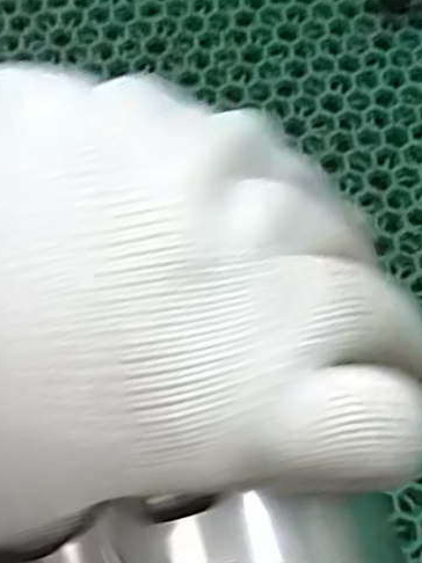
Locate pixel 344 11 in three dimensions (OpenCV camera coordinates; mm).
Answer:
(59, -118, 348)

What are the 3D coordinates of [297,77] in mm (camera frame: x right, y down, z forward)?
(36, -85, 328)

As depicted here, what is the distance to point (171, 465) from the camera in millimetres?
113

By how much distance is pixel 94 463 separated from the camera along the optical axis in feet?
0.36

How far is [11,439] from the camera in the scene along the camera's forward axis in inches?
4.18

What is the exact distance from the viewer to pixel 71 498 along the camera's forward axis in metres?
0.11

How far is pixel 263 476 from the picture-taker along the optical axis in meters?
0.12

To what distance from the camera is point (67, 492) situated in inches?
4.42

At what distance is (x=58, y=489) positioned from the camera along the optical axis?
11.2cm

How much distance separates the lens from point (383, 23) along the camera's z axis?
346 millimetres

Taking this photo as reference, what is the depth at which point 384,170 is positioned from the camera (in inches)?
12.07
